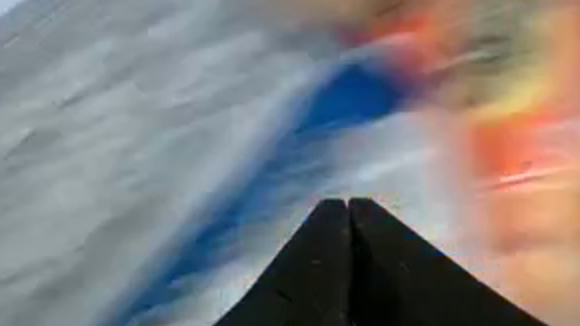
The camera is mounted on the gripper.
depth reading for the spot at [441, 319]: 67mm.
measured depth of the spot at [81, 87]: 167mm.
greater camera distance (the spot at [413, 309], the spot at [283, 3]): The spot at [283, 3].
